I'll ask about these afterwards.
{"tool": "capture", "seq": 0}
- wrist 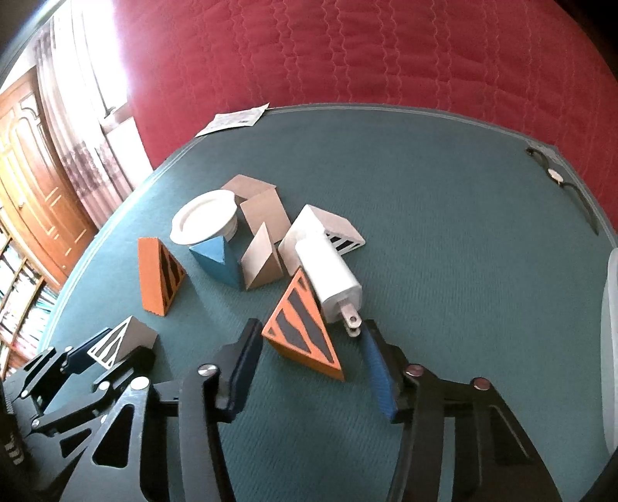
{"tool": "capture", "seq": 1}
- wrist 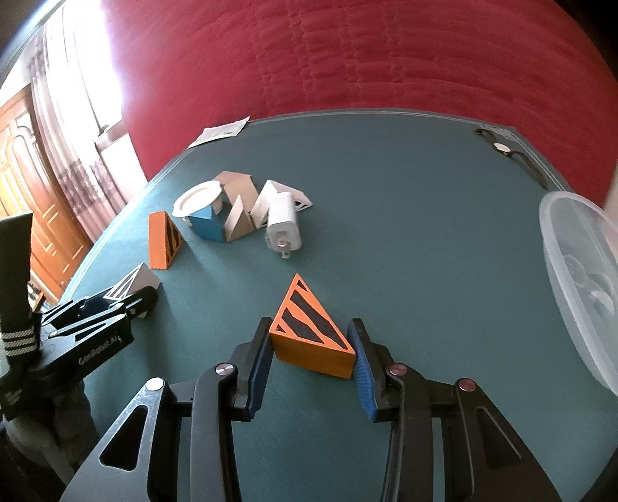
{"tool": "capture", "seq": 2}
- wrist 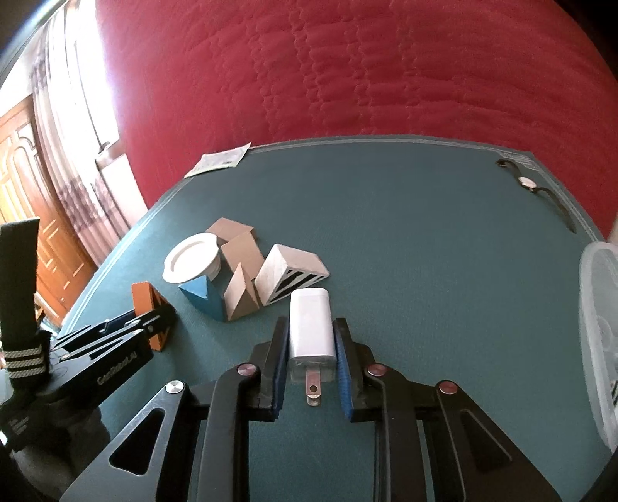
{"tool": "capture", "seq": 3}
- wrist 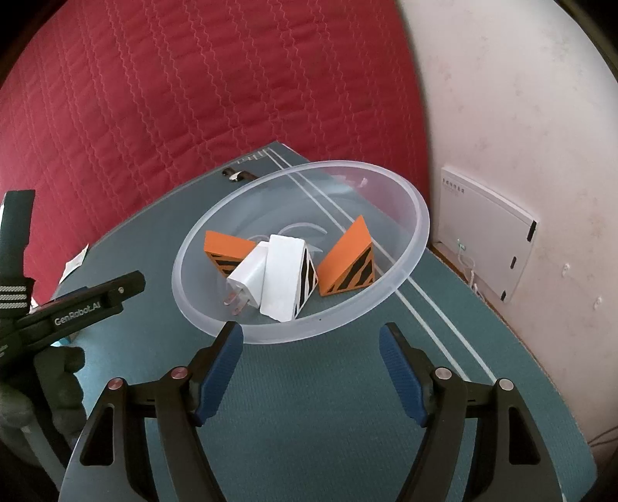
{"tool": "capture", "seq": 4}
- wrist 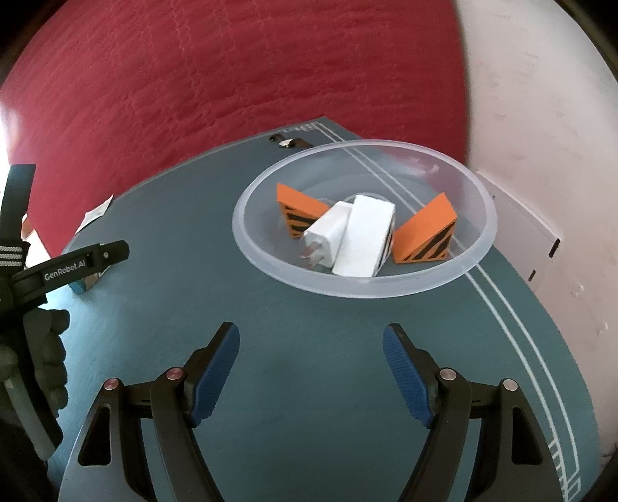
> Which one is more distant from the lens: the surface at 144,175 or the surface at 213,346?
the surface at 144,175
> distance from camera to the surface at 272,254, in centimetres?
about 17.6 cm
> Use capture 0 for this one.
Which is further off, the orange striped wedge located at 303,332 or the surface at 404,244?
the surface at 404,244
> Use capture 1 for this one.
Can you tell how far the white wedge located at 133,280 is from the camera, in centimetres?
about 16.3 cm
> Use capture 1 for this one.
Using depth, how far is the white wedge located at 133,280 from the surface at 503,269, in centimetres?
about 30.3 cm
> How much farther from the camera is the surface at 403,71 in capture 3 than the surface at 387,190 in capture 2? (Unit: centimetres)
25.0 cm
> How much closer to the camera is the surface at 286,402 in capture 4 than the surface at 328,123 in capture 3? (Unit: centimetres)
45.0 cm
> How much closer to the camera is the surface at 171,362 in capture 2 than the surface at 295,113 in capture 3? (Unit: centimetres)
37.4 cm
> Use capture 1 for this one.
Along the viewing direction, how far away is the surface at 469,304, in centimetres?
about 13.3 cm
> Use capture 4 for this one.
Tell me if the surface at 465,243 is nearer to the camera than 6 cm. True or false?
false
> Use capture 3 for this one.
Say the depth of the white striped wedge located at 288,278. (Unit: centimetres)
about 16.0 cm
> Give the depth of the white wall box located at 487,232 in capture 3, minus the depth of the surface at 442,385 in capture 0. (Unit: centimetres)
54.4 cm
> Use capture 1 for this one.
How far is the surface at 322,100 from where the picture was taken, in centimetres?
about 44.9 cm
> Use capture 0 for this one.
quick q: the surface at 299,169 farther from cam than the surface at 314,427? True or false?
true
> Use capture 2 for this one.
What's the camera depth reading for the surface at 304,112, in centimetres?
about 42.7 cm
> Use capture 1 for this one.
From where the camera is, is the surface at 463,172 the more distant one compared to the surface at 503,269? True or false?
true
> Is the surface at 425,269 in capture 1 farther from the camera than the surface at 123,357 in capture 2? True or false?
true
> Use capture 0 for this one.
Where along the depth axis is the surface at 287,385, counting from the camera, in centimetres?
about 11.5 cm
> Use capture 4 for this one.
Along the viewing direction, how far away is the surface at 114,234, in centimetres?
about 32.5 cm
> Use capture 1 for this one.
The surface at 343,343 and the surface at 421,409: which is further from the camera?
the surface at 343,343
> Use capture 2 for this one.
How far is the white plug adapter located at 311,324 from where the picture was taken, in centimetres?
about 10.7 cm
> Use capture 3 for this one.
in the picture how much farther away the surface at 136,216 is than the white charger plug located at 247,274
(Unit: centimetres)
about 33.0 cm
